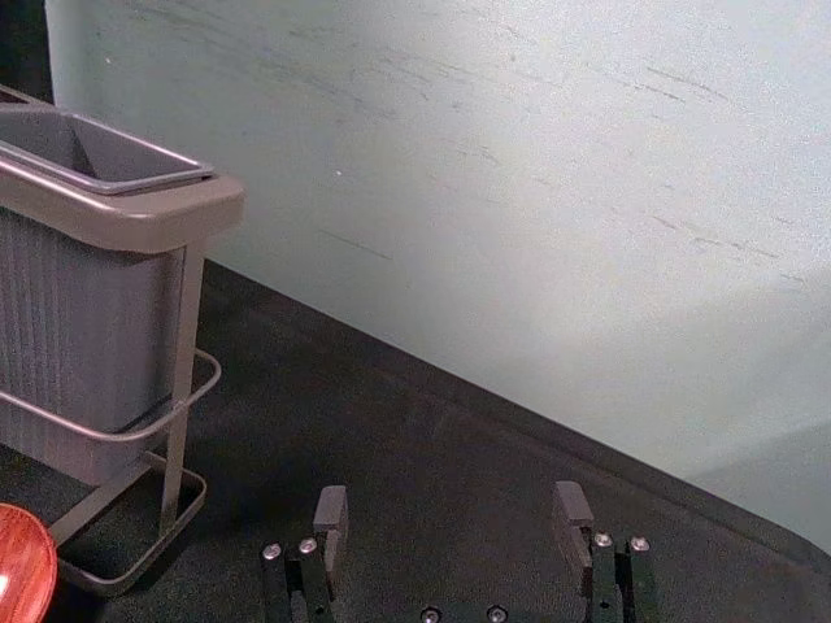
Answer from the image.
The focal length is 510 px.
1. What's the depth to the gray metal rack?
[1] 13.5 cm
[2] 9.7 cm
[1]
